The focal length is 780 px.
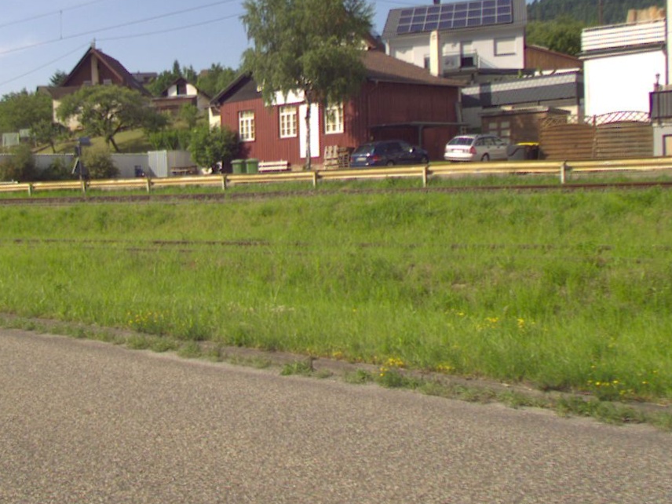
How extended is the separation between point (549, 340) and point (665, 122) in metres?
23.2

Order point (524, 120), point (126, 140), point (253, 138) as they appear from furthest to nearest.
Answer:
point (126, 140), point (253, 138), point (524, 120)

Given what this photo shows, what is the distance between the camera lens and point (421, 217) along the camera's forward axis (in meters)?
15.9

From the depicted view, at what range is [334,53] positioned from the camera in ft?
127

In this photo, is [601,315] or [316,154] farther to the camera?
[316,154]

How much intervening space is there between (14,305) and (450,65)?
49.7 meters

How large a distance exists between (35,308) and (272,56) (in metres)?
32.2

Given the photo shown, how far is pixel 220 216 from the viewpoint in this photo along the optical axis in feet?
64.8

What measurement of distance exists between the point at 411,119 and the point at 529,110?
7.55m

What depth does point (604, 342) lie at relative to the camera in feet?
23.3

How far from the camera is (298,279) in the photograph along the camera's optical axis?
1052 centimetres

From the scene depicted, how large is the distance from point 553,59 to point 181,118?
115ft

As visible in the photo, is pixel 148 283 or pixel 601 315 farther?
pixel 148 283

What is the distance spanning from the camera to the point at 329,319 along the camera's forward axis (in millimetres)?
8100

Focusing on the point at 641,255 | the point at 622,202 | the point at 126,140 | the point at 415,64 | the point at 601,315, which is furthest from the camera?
the point at 126,140

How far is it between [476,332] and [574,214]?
7.32 metres

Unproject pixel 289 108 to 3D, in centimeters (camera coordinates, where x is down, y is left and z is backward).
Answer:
(-841, 284, -4720)

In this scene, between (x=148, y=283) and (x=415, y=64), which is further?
(x=415, y=64)

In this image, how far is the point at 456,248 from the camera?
491 inches

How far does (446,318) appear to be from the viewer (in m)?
8.19

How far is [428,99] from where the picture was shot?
1851 inches

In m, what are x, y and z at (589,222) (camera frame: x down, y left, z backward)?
(-0.50, -4.14, -14.15)

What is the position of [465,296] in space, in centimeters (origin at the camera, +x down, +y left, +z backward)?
(47, -142, -936)
